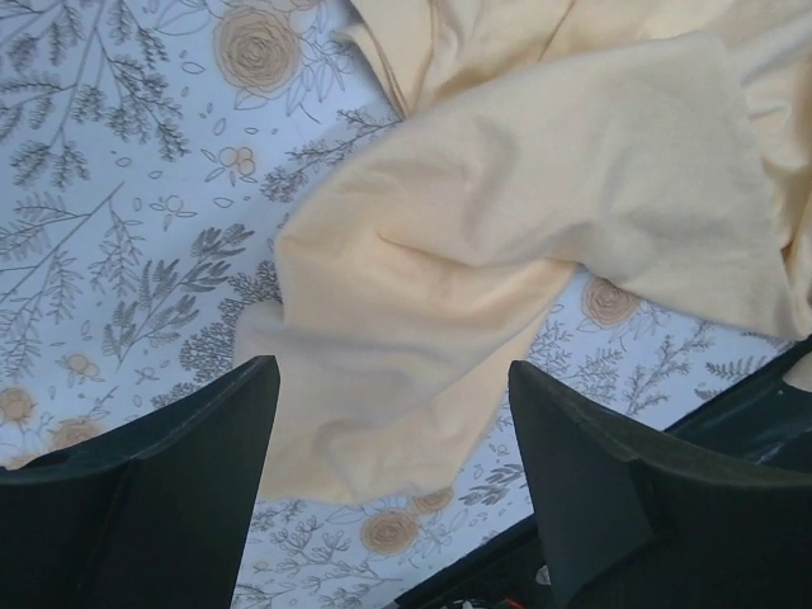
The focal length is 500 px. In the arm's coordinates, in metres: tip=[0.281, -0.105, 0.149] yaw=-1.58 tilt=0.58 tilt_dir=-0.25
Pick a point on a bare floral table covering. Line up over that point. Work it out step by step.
Bare floral table covering: at (170, 127)
Spot straight below the gripper: (362, 280)
Offset right in the image ≈ -0.089 m
Offset up in the image ≈ 0.071 m
Image right, in the arm's axes = (cos(yaw), sin(yaw)) = (cos(-1.58), sin(-1.58)) = (-0.009, -1.000)
Image up, in the arm's axes = (-sin(yaw), cos(yaw)) = (1.000, -0.009)
Move = offset right × image right + offset up × image up = -0.089 × (-0.009, -1.000) + 0.071 × (1.000, -0.009) = (0.072, 0.088) m
Goal = tip + move = (0.281, -0.105) + (0.072, 0.088) = (0.353, -0.017) m
Length of the move = √(0.072² + 0.088²) = 0.114 m
Lined up before the move (within 0.02 m)? 0.114 ≥ 0.02, so no
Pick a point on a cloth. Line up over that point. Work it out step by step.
Cloth: at (618, 138)
Spot straight below the gripper: (362, 280)
Offset right in the image ≈ 0.113 m
Offset up in the image ≈ 0.066 m
Image right, in the arm's axes = (cos(yaw), sin(yaw)) = (cos(-1.58), sin(-1.58)) = (-0.009, -1.000)
Image up, in the arm's axes = (-sin(yaw), cos(yaw)) = (1.000, -0.009)
Move = offset right × image right + offset up × image up = 0.113 × (-0.009, -1.000) + 0.066 × (1.000, -0.009) = (0.065, -0.114) m
Goal = tip + move = (0.281, -0.105) + (0.065, -0.114) = (0.346, -0.219) m
Length of the move = √(0.065² + (-0.114)²) = 0.131 m
Lined up before the move (within 0.02 m)? 0.131 ≥ 0.02, so no
